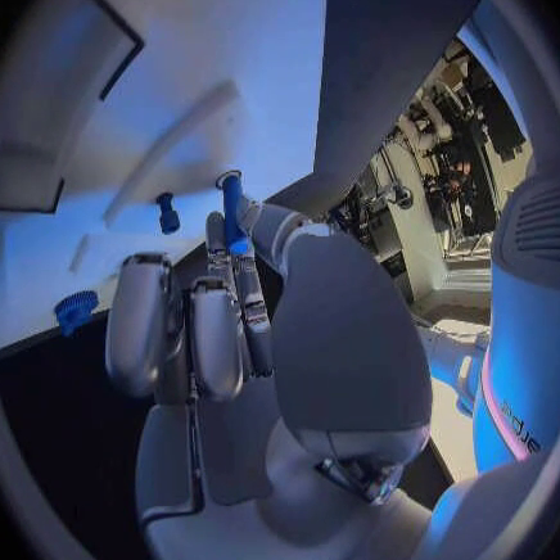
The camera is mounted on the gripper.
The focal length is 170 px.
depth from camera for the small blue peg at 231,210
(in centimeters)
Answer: 12.5
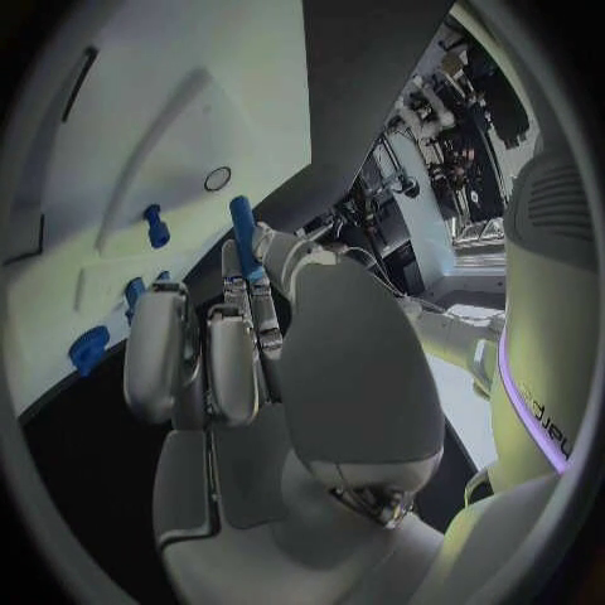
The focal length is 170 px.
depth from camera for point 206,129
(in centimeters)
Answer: 6.5
